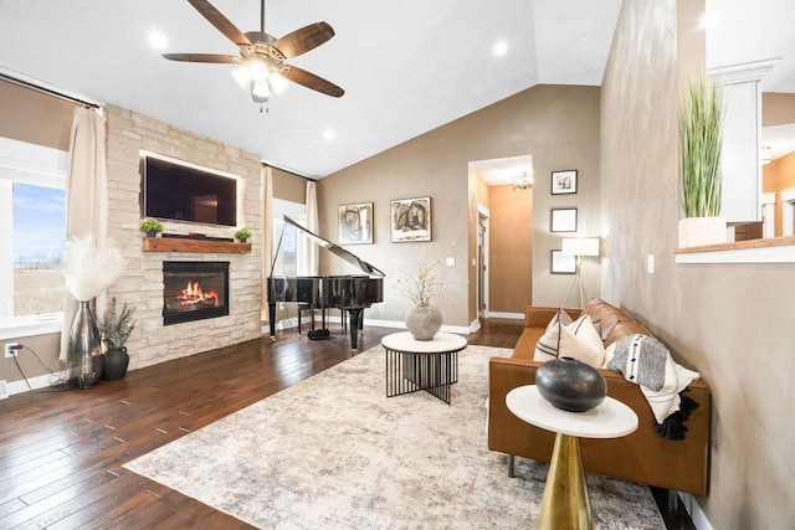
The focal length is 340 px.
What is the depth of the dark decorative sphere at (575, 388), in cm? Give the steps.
Edge pixels: (535, 384), (606, 384)
Physical size ~ 24.6 cm
Size in the image = 606 - 535 = 71 px
Distance from the camera = focal length * physical size / size in the image = 340 * 24.6 / 71 = 117.8 cm
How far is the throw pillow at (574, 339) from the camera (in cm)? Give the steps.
Edge pixels: (534, 349), (605, 349)
Physical size ~ 37.7 cm
Size in the image = 605 - 534 = 71 px
Distance from the camera = focal length * physical size / size in the image = 340 * 37.7 / 71 = 180.5 cm
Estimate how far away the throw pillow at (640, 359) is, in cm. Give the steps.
Edge pixels: (605, 363), (667, 362)
Physical size ~ 27.6 cm
Size in the image = sqrt((667 - 605)**2 + (363 - 362)**2) = 62 px
Distance from the camera = focal length * physical size / size in the image = 340 * 27.6 / 62 = 151.4 cm
